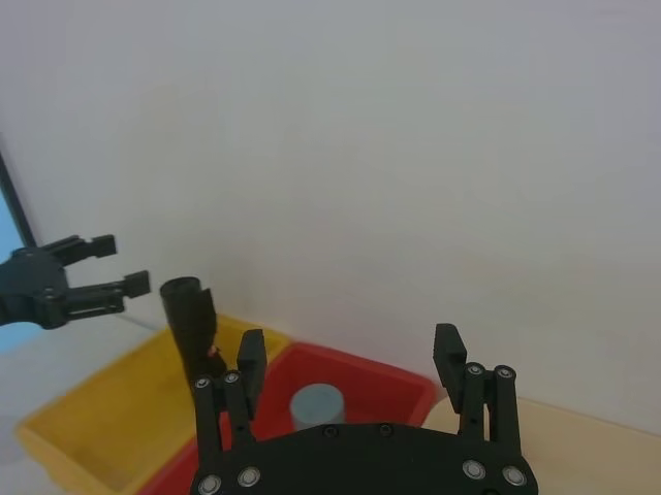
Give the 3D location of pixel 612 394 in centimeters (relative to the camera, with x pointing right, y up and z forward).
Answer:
(23.4, -12.3, 33.6)

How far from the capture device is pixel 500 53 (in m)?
0.276

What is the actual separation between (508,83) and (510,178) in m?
0.069

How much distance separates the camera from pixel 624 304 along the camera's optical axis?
0.998ft

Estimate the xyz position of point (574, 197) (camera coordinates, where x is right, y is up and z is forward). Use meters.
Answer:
(0.175, 0.036, 0.291)

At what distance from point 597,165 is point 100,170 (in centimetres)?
59.0

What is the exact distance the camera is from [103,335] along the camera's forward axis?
2.120 feet

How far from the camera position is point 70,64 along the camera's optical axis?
511mm

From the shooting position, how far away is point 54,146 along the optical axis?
60.3 centimetres

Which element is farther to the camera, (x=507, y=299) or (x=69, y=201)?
(x=69, y=201)

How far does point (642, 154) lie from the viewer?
260mm

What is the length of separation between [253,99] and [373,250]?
0.619ft

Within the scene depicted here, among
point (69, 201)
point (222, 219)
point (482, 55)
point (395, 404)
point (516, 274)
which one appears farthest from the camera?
point (69, 201)

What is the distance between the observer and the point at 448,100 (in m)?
0.307

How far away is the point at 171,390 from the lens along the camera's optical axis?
0.517 m

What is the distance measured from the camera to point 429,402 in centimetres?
39.4

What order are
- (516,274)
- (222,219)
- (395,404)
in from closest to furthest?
(516,274)
(395,404)
(222,219)

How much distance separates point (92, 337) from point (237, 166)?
415 mm

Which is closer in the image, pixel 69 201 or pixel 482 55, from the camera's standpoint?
pixel 482 55

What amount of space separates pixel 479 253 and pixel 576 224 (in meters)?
0.076

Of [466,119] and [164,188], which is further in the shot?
[164,188]

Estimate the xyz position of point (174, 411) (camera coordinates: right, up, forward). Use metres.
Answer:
(-0.191, -0.199, 0.486)

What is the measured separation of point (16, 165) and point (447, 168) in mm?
733
